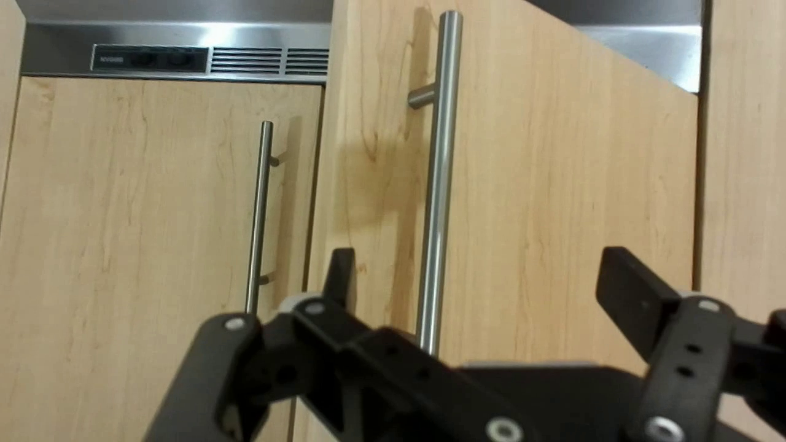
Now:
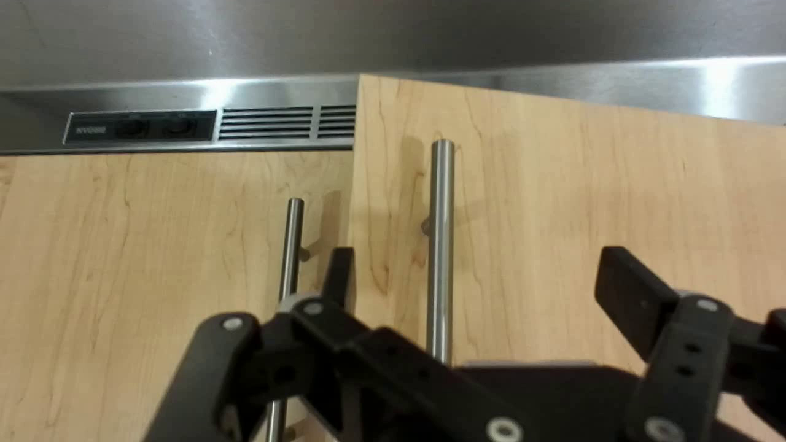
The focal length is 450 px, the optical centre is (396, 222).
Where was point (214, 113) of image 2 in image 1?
[206, 50]
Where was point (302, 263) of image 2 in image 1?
[272, 167]
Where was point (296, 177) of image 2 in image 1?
[269, 104]
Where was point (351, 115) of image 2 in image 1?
[312, 57]
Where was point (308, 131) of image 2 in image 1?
[278, 68]
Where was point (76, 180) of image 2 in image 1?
[104, 99]
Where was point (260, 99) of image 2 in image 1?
[242, 40]
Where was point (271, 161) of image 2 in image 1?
[251, 91]
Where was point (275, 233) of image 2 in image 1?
[254, 146]
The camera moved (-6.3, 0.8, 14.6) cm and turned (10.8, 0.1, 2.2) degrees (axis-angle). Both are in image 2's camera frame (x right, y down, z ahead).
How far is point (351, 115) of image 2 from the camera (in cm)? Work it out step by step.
Same point in image 1: (312, 57)
Lens distortion: small
Corrected for the turn = (312, 57) rotated by (-10.8, -0.1, -2.2) degrees = (311, 151)
Parallax in x = 311 - 351 = -40 px
Pixels from centre = 311 - 396 = -85 px
Depth = (focal length × move right - pixels from centre × move ahead) / parallax = (450 × (-6.3) - (-85) × 14.6) / (-40) = (-2835 - (-1241)) / (-40) = -1594 / (-40) = 39.9 cm
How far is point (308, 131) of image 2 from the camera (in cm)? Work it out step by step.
Same point in image 1: (278, 68)
Lens distortion: small
Corrected for the turn = (278, 68) rotated by (-10.8, -0.1, -2.2) degrees = (278, 162)
Parallax in y = 162 - 131 = 31 px
Pixels from centre = 162 - 222 = -60 px
Depth = (focal length × move down - pixels from centre × move ahead) / parallax = (450 × 0.8 - (-60) × 14.6) / 31 = (360 - (-876)) / 31 = 1236 / 31 = 39.9 cm
